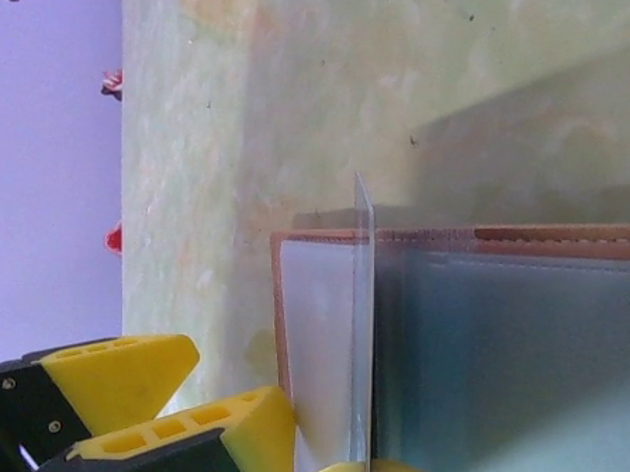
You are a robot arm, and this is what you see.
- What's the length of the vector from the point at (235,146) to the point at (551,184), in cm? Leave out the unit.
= 18.0
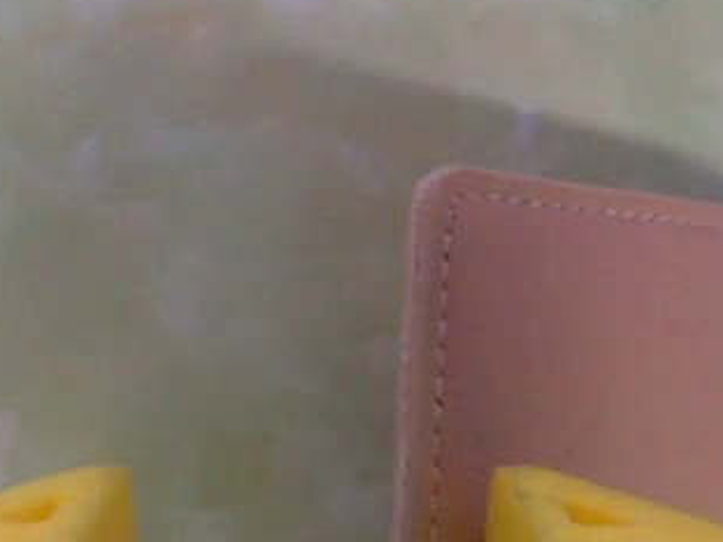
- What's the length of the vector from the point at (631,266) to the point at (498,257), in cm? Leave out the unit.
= 1.8
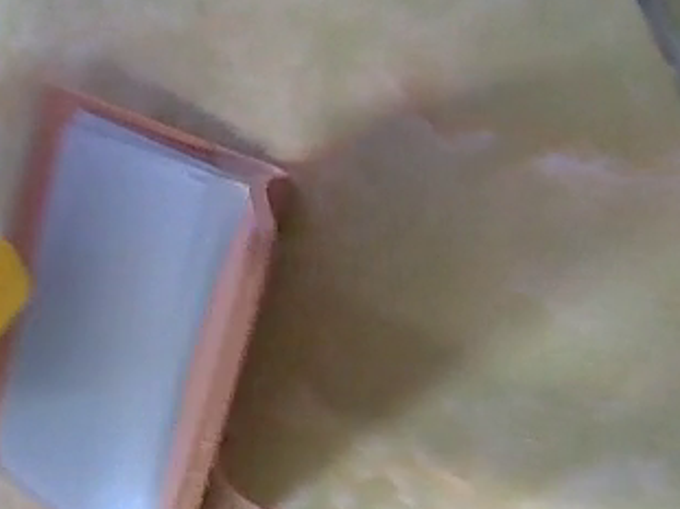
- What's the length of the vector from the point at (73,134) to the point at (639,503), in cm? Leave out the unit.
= 18.0
